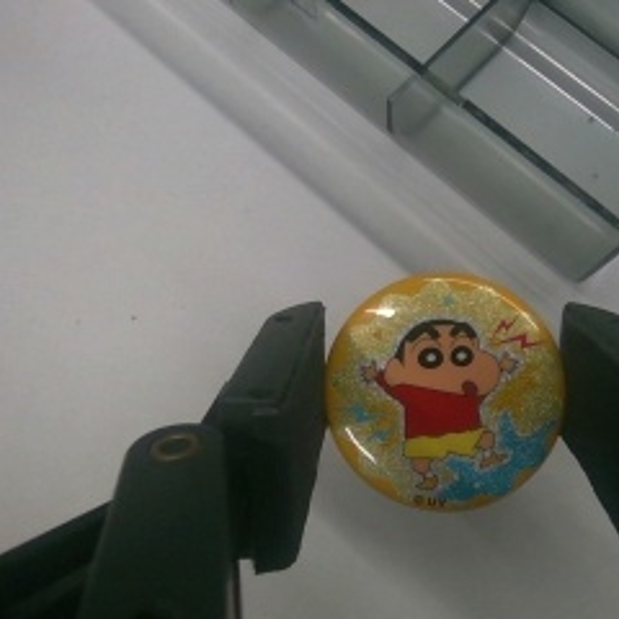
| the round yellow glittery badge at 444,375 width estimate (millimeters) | 36 |
